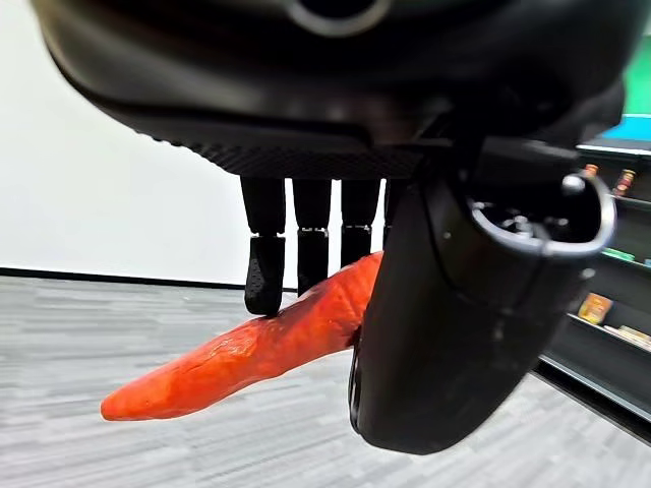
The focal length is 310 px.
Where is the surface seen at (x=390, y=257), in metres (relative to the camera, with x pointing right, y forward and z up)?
(0.012, 0.073, 0.000)

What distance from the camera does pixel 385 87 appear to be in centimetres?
5.0

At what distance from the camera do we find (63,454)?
0.721m

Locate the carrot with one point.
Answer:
(250, 350)

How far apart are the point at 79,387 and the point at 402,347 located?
3.933 ft

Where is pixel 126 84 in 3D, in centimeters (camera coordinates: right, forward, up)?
(-3.5, 5.1, 2.8)

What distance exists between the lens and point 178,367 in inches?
4.90

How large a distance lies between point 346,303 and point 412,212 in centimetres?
7.4

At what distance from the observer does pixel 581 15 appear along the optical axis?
41 mm

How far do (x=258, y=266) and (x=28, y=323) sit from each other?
4.607ft

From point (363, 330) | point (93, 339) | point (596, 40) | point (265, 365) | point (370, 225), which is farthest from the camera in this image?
point (93, 339)

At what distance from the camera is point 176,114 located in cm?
5.6

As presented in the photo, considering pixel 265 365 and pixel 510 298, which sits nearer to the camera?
pixel 510 298

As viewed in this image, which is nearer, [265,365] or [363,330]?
[363,330]

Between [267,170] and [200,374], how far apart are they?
8.5cm

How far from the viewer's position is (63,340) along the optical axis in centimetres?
105.3

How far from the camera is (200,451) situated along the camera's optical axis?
2.750 ft

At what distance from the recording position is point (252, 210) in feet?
0.456
